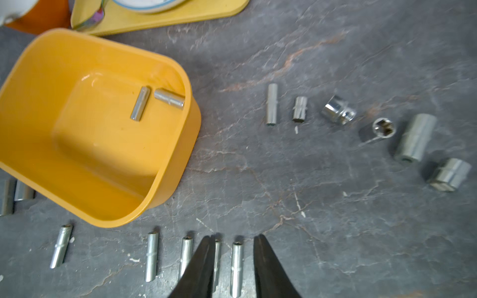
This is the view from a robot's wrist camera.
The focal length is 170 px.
As seen in the photo, from the long steel socket at [65, 231] the gripper is off to the right.
The deep yellow-orange tub at [106, 164] is out of line with the gripper, and to fix that it must be moved in the image to the right.
On the horizontal axis of the image, the yellow tray at [121, 20] is positioned relative to the gripper on the left.
Sliding the deep yellow-orange tub at [106, 164] over to the long steel socket at [65, 231] would move it in the image in this vertical direction: down.
